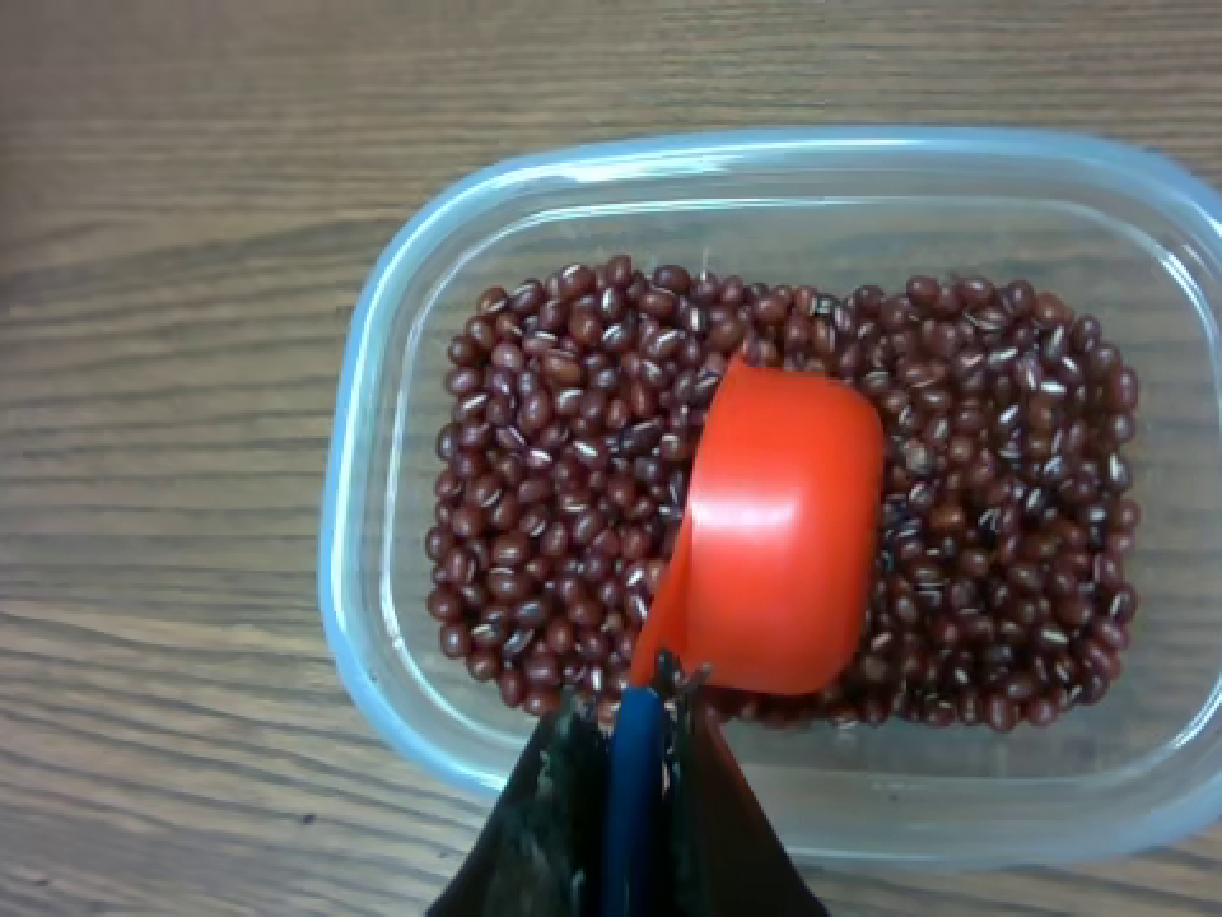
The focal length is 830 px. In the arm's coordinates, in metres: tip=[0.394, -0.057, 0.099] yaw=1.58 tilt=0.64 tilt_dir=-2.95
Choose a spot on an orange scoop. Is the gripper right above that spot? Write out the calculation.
Orange scoop: at (759, 594)
Where the gripper would land: (716, 687)
Error right in the image: about 0.011 m
Error up in the image: about 0.020 m
Image right, in the arm's axes = (cos(yaw), sin(yaw)) = (cos(1.58), sin(1.58)) = (-0.009, 1.000)
Image up, in the arm's axes = (-sin(yaw), cos(yaw)) = (-1.000, -0.009)
Move = error right * image right + error up * image up = 0.011 * (-0.009, 1.000) + 0.020 * (-1.000, -0.009) = (-0.020, 0.011) m
Target = tip + move = (0.394, -0.057) + (-0.020, 0.011) = (0.374, -0.046) m
Distance to move = sqrt((-0.020)^2 + 0.011^2) = 0.023 m
Lined up (within 0.02 m)? 0.023 >= 0.02, so no
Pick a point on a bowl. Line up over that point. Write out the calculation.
Bowl: at (833, 207)
Where the gripper would land: (716, 687)
Error right in the image: about 0.026 m
Error up in the image: about 0.090 m
Image right, in the arm's axes = (cos(yaw), sin(yaw)) = (cos(1.58), sin(1.58)) = (-0.009, 1.000)
Image up, in the arm's axes = (-sin(yaw), cos(yaw)) = (-1.000, -0.009)
Move = error right * image right + error up * image up = 0.026 * (-0.009, 1.000) + 0.090 * (-1.000, -0.009) = (-0.090, 0.025) m
Target = tip + move = (0.394, -0.057) + (-0.090, 0.025) = (0.304, -0.032) m
Distance to move = sqrt((-0.090)^2 + 0.025^2) = 0.093 m
Lined up before the move (within 0.02 m)? 0.093 >= 0.02, so no
